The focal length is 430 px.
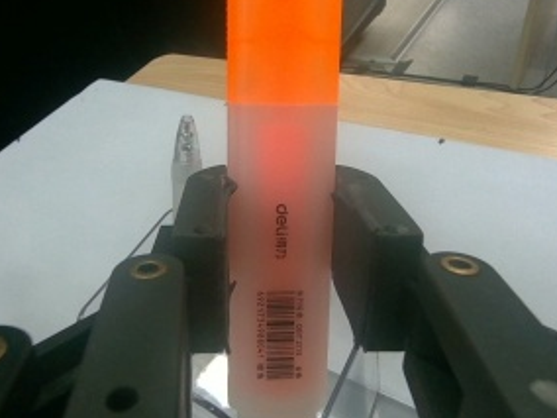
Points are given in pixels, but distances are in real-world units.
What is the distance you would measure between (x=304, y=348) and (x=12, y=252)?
1.006 ft

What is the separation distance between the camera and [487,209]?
27.4 cm

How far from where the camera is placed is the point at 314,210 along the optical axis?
0.086 m

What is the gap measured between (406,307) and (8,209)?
38.0 centimetres

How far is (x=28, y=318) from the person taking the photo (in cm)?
27.1

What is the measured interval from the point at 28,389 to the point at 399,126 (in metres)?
0.363

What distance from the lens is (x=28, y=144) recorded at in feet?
1.390

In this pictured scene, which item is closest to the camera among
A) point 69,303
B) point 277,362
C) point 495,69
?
point 277,362

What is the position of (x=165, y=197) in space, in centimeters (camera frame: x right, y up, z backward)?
(-9.0, 0.9, -33.3)

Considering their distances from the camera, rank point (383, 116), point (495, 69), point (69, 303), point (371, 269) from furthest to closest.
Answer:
point (495, 69)
point (383, 116)
point (69, 303)
point (371, 269)

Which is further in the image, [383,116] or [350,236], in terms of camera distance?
[383,116]

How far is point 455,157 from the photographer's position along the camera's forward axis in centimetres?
31.0

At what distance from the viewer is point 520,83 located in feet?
4.905

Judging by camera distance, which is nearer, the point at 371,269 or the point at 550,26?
the point at 371,269

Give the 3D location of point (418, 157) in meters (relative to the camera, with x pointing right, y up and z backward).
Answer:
(0.101, 0.037, -0.316)

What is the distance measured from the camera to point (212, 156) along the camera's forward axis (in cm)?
36.0

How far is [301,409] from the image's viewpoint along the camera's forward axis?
4.04 inches

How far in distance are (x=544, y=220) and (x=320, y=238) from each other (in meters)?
0.228

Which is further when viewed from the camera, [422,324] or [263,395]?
[263,395]

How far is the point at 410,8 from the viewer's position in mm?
2058

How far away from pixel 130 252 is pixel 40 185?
143 millimetres

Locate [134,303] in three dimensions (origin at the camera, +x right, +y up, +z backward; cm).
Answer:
(-2.1, -1.4, -6.1)

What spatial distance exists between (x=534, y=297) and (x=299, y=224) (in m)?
0.199
